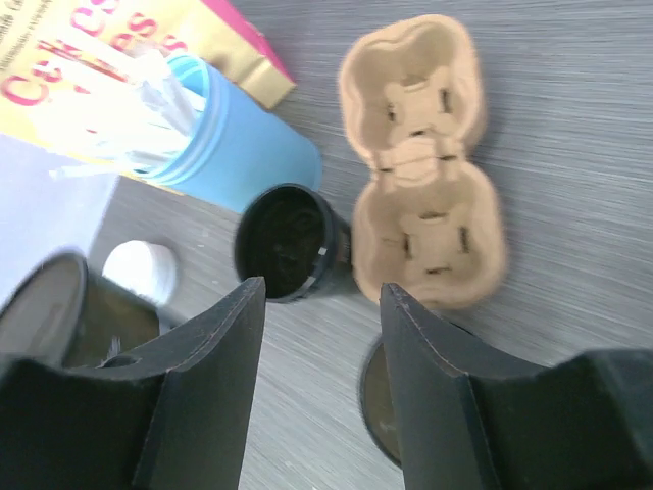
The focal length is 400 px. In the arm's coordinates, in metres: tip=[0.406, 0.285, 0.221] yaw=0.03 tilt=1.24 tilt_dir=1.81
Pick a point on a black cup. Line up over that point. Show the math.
Black cup: pixel (293, 242)
Spot straight below the gripper: (457, 334)
Gap right in the picture ~ -0.124 m
Gap up in the picture ~ 0.081 m
Picture right, in the arm's axes = (cos(yaw), sin(yaw)) = (cos(0.03), sin(0.03)) = (1.000, 0.030)
Picture up, in the arm's axes = (-sin(yaw), cos(yaw)) = (-0.030, 1.000)
Move = gap right * picture right + gap up * picture up = -0.124 * (1.000, 0.030) + 0.081 * (-0.030, 1.000) = (-0.126, 0.077) m
Target = tip + move = (0.406, 0.285) + (-0.126, 0.077) = (0.280, 0.362) m
Distance to move = sqrt((-0.126)**2 + 0.077**2) = 0.148 m
Lined up before moving (within 0.02 m)? 0.148 >= 0.02, so no
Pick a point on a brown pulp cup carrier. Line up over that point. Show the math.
Brown pulp cup carrier: pixel (427, 229)
Spot straight below the gripper: (457, 334)
Gap right in the picture ~ -0.011 m
Gap up in the picture ~ 0.081 m
Picture right, in the arm's axes = (cos(yaw), sin(yaw)) = (cos(0.03), sin(0.03)) = (1.000, 0.030)
Picture up, in the arm's axes = (-sin(yaw), cos(yaw)) = (-0.030, 1.000)
Move = gap right * picture right + gap up * picture up = -0.011 * (1.000, 0.030) + 0.081 * (-0.030, 1.000) = (-0.013, 0.081) m
Target = tip + move = (0.406, 0.285) + (-0.013, 0.081) = (0.393, 0.366) m
Distance to move = sqrt((-0.013)**2 + 0.081**2) = 0.082 m
Lined up before moving (within 0.02 m)? 0.082 >= 0.02, so no
